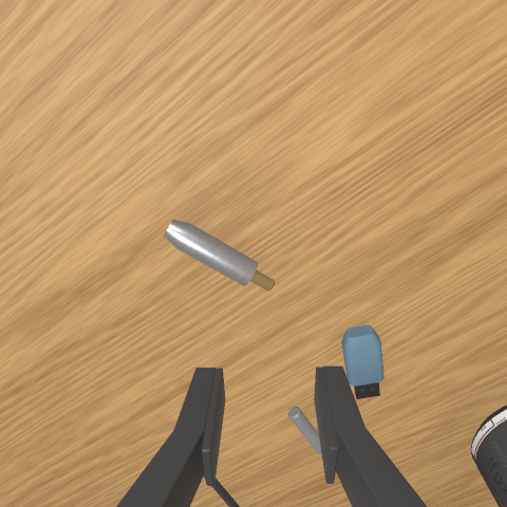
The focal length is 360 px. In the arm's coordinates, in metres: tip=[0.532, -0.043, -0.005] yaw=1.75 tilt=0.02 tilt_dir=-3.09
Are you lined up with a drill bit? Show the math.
Drill bit: pixel (305, 428)
Going straight down, the gripper lands at: (268, 309)
Error right in the image ≈ 0.019 m
Error up in the image ≈ -0.071 m
Image right, in the arm's axes = (cos(yaw), sin(yaw)) = (cos(1.75), sin(1.75)) = (-0.178, 0.984)
Image up, in the arm's axes = (-sin(yaw), cos(yaw)) = (-0.984, -0.178)
Move = error right × image right + error up × image up = 0.019 × (-0.178, 0.984) + (-0.071) × (-0.984, -0.178) = (0.066, 0.031) m
Goal = tip + move = (0.532, -0.043) + (0.066, 0.031) = (0.598, -0.012) m
Length of the move = √(0.066² + 0.031²) = 0.073 m
Lined up (within 0.02 m)? 0.073 ≥ 0.02, so no
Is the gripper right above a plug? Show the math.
Plug: pixel (216, 255)
Going straight down, the gripper lands at: (268, 309)
Error right in the image ≈ -0.021 m
Error up in the image ≈ 0.033 m
Image right, in the arm's axes = (cos(yaw), sin(yaw)) = (cos(1.75), sin(1.75)) = (-0.178, 0.984)
Image up, in the arm's axes = (-sin(yaw), cos(yaw)) = (-0.984, -0.178)
Move = error right × image right + error up × image up = -0.021 × (-0.178, 0.984) + 0.033 × (-0.984, -0.178) = (-0.029, -0.027) m
Goal = tip + move = (0.532, -0.043) + (-0.029, -0.027) = (0.503, -0.070) m
Length of the move = √((-0.029)² + (-0.027)²) = 0.040 m
Lined up (within 0.02 m)? 0.040 ≥ 0.02, so no
